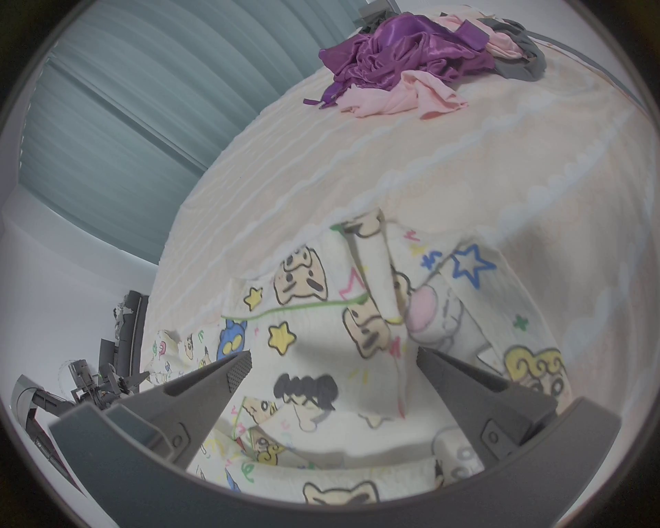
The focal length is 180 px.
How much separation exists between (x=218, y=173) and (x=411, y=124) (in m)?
0.733

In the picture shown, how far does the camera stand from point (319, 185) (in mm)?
181

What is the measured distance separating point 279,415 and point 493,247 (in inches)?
7.24

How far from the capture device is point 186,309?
276 millimetres

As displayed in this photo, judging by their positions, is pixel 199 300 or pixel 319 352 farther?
pixel 199 300

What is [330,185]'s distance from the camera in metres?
0.170

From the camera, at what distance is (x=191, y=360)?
7.80 inches

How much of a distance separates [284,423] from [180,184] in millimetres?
1832

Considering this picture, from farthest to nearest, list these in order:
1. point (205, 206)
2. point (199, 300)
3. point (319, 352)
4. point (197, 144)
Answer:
point (197, 144) → point (205, 206) → point (199, 300) → point (319, 352)

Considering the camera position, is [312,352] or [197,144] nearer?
[312,352]

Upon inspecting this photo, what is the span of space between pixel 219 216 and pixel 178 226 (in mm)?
699

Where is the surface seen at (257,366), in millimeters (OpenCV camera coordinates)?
(-55, 77, 120)

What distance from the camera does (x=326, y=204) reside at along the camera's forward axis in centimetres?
16.2

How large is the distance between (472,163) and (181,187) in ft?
6.132

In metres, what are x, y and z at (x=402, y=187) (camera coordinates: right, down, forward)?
(0.057, -0.060, 0.125)

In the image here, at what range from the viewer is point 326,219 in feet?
0.506

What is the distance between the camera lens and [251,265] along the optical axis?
193 millimetres

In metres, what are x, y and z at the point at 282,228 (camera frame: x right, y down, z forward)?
(-0.050, -0.039, 0.186)

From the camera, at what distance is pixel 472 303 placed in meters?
0.078

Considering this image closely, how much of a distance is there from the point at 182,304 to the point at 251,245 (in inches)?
9.63

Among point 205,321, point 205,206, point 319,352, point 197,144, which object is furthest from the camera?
point 197,144

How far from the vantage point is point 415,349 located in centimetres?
8.6

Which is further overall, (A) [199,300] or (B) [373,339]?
(A) [199,300]
